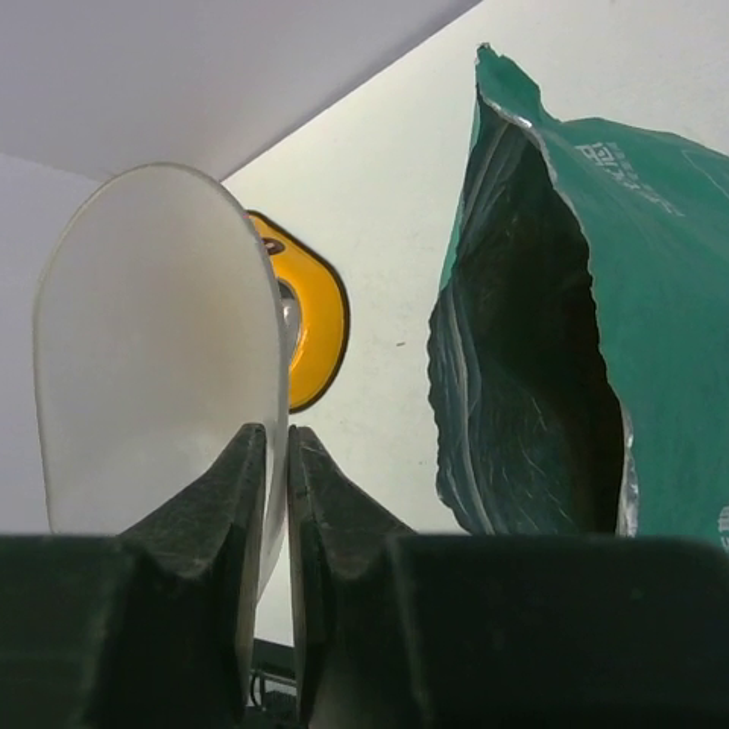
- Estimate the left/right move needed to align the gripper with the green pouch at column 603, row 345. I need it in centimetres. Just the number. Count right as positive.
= +7
